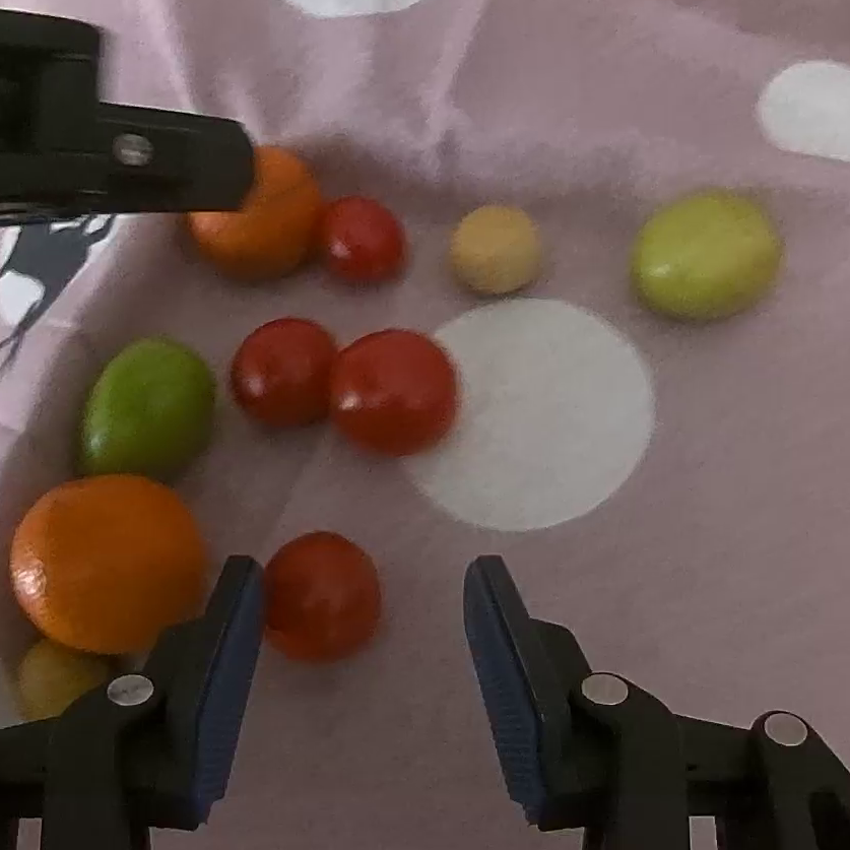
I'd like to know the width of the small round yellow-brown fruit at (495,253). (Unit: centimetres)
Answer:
2.6 cm
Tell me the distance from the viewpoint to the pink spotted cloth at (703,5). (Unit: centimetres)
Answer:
17.4 cm
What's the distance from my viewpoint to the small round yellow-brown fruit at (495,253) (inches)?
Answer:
6.5 in
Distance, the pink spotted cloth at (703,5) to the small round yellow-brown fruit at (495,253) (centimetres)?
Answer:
14.3 cm
